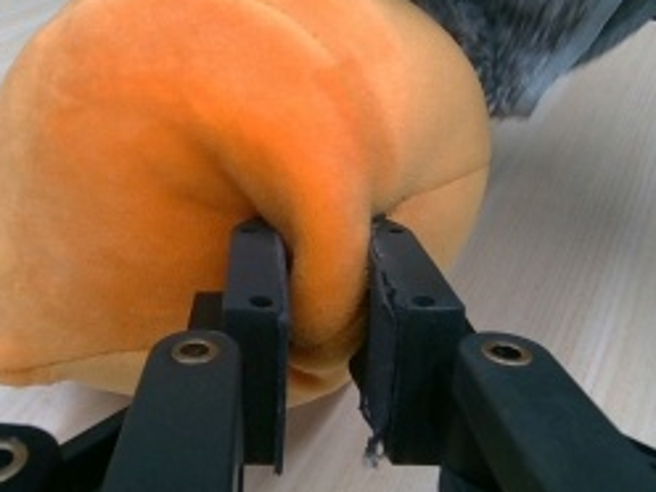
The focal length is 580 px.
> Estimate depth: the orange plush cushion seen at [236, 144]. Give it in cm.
8.6
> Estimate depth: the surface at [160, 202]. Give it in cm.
9.4
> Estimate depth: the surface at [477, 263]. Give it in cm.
21.6
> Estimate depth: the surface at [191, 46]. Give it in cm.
8.4
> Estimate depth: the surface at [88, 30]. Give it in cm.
8.5
